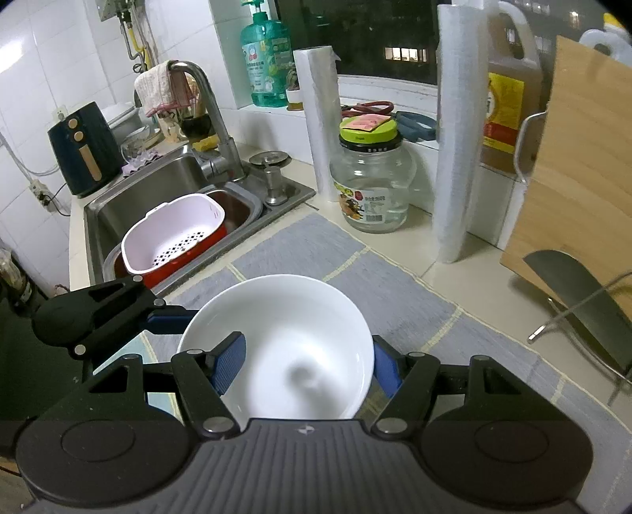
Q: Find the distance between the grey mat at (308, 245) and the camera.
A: 40.4cm
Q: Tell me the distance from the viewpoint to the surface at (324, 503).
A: 3.6cm
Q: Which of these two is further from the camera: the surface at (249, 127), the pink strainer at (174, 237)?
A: The surface at (249, 127)
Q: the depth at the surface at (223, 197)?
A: 57.5cm
